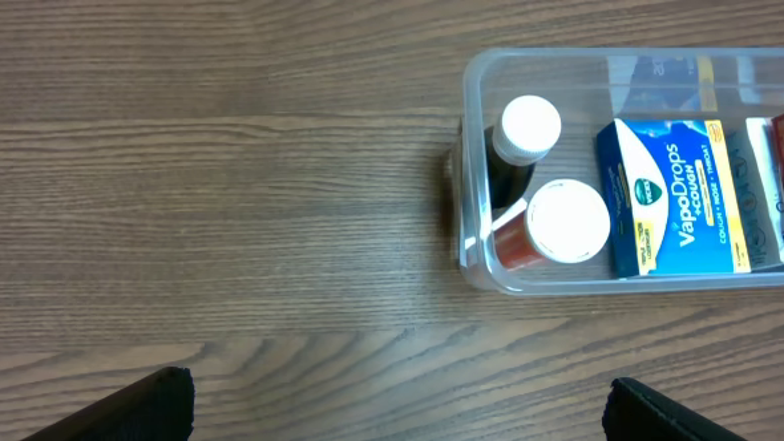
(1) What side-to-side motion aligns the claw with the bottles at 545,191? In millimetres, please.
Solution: The lateral move that lines the hand up with the bottles at 545,191 is 60 mm to the right.
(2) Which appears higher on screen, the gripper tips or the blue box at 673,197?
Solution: The blue box at 673,197 is higher in the photo.
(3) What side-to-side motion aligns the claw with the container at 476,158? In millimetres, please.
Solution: The lateral move that lines the hand up with the container at 476,158 is 40 mm to the right.
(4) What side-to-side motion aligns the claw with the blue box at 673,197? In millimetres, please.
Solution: The lateral move that lines the hand up with the blue box at 673,197 is 187 mm to the right.
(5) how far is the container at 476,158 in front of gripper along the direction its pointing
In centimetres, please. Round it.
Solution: In the pointing direction, the distance still to close between the jaws and the container at 476,158 is 14 cm.
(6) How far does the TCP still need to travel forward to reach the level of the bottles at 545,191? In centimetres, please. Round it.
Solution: The approach depth from the fingertips to the bottles at 545,191 is about 10 cm.
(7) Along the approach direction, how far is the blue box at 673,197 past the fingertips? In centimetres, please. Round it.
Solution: The approach-axis offset between the TCP and the blue box at 673,197 is 20 cm.
